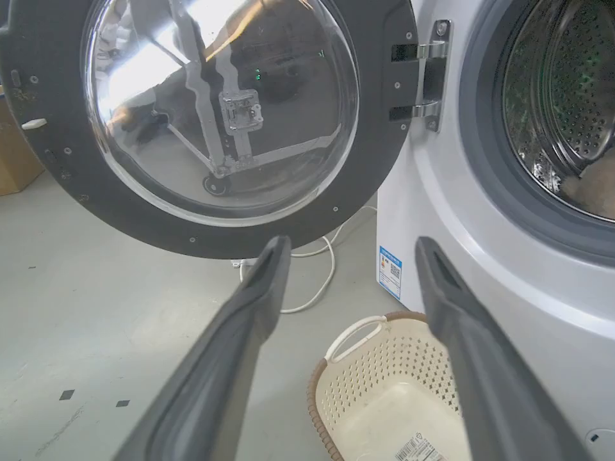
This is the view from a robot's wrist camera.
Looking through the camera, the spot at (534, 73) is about 0.576 m away.
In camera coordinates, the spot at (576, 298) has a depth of 0.333 m.
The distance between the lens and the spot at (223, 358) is 0.070 m.
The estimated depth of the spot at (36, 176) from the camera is 1.540 m.
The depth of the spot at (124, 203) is 0.411 m.
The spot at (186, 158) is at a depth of 0.362 m.
